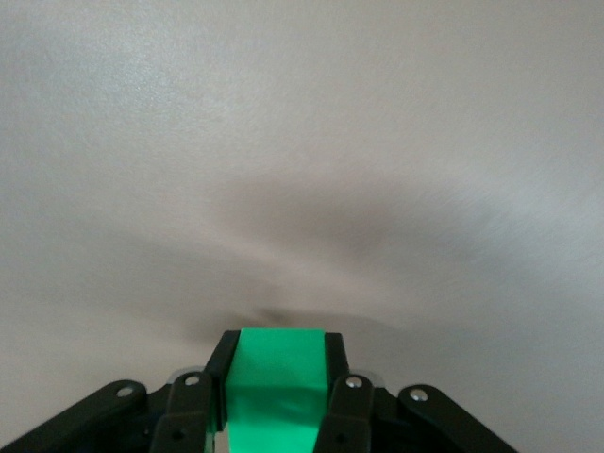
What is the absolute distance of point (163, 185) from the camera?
6.44 inches

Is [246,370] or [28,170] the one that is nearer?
[246,370]

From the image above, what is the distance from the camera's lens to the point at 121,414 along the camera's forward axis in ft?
0.334

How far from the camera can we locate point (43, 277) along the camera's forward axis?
6.83 inches

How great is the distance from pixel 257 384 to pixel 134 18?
0.497ft

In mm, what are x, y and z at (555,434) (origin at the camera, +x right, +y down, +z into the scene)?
(132, 108, 192)

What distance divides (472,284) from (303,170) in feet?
0.322

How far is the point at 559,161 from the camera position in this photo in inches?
6.34

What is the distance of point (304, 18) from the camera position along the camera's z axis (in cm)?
15.3

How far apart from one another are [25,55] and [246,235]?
0.392ft

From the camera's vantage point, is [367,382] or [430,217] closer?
[367,382]

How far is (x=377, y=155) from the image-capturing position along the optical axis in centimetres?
16.4

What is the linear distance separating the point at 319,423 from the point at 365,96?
0.130m

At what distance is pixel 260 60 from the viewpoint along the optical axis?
15.5 cm

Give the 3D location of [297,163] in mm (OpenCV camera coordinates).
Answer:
(-3, -30, 165)

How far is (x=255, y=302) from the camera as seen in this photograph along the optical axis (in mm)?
176

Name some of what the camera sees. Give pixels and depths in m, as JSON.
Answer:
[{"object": "green cube", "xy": [276, 378], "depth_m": 0.122}]

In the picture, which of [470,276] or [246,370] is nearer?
[246,370]
